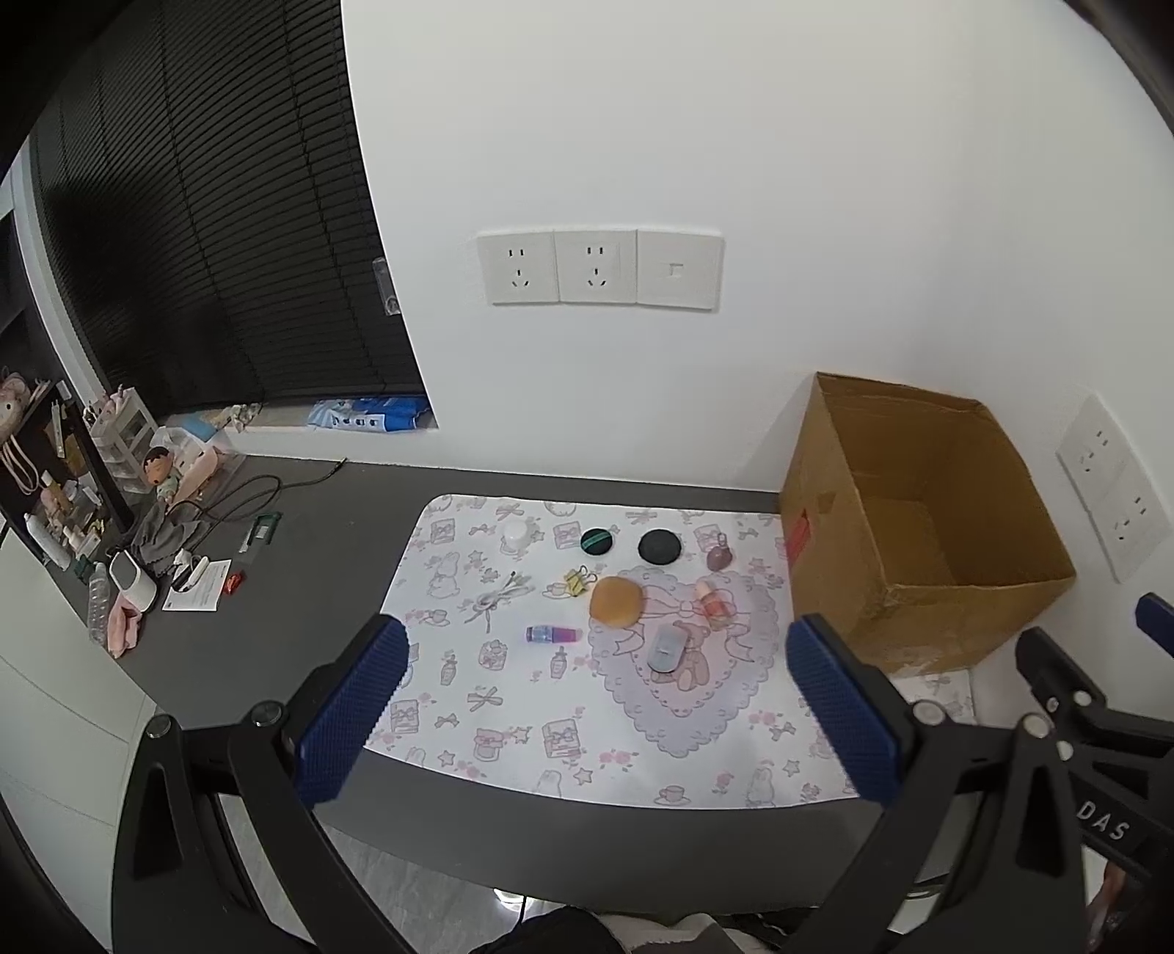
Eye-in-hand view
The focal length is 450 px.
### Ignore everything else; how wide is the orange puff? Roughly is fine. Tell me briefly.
The orange puff measures 0.06 m across.

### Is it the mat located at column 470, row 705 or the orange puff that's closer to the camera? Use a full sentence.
Of the mat and the orange puff, nearest the camera position is the mat.

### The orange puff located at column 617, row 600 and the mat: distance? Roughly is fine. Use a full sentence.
The real-world distance between the orange puff and the mat is approximately 0.21 m.

